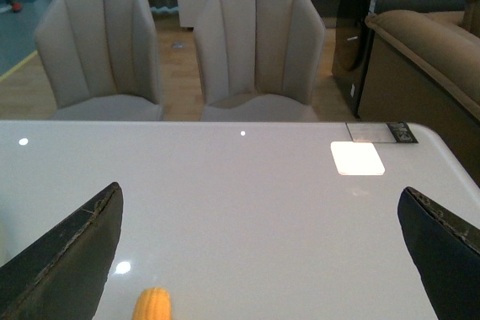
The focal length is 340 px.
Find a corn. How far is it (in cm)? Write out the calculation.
Location: (152, 306)
Opposite edges: (136, 303), (170, 303)
Size in pixels = 170 - 136 = 34 px
Physical size ≈ 3.8 cm
Distance = focal length · physical size / size in pixels = 340 · 3.8 / 34 = 38.0 cm
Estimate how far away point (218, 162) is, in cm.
67.5
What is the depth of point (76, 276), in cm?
7.5
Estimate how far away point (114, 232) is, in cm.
9.3
